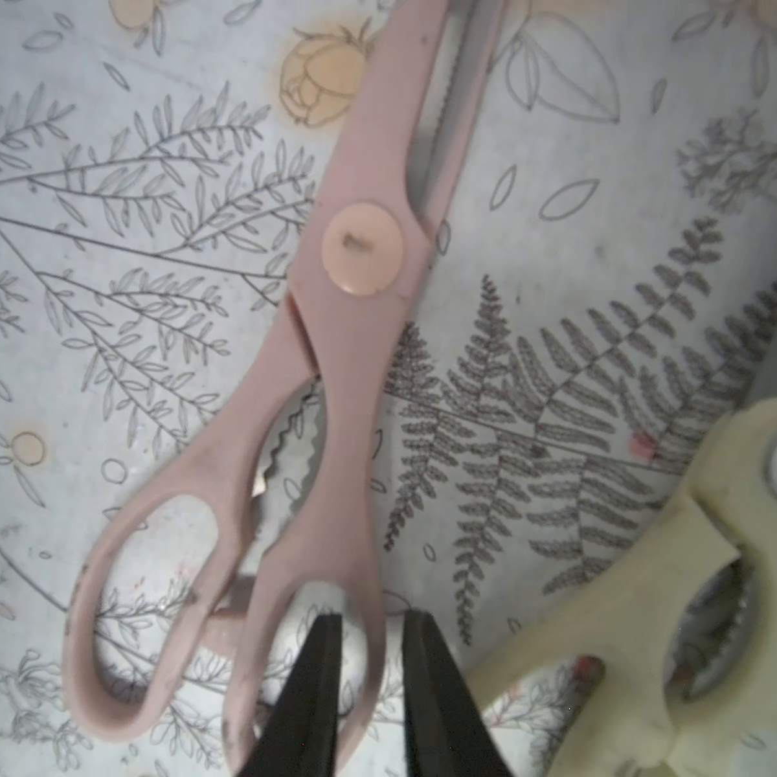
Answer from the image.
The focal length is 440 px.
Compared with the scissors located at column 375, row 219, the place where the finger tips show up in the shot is lower.
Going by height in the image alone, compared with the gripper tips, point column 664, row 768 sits lower.
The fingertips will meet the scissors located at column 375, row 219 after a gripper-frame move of 0.000m to the right, 0.077m up and 0.031m forward.
